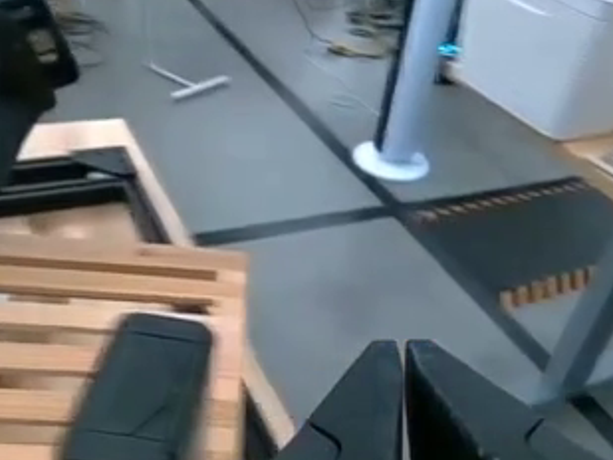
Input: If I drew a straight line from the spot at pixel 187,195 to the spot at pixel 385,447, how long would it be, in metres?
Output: 2.20 m
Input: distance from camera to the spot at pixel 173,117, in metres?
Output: 2.68 m
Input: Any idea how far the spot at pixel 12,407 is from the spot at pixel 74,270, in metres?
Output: 0.09 m
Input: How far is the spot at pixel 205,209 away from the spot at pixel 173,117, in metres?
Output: 0.67 m
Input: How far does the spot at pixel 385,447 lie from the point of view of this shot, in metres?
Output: 0.07 m
